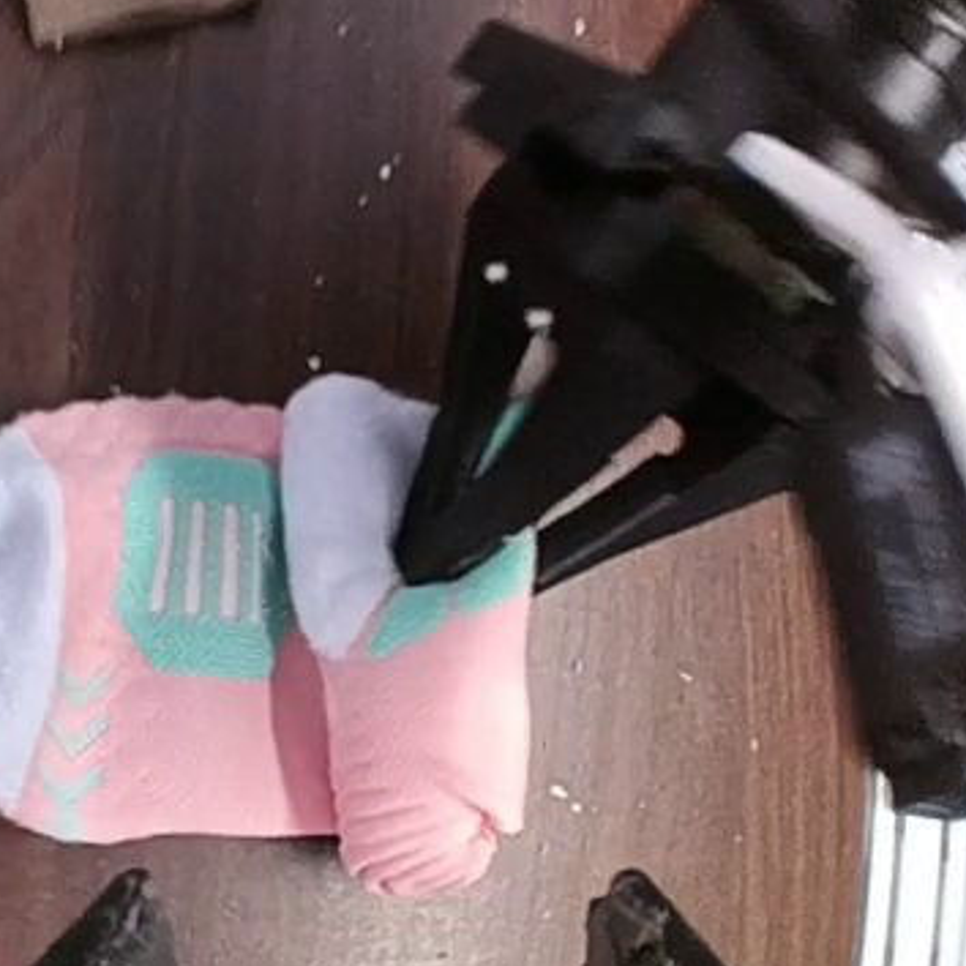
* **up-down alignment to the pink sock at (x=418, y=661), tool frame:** down 0.9 in
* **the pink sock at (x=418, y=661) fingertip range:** 3.2 in
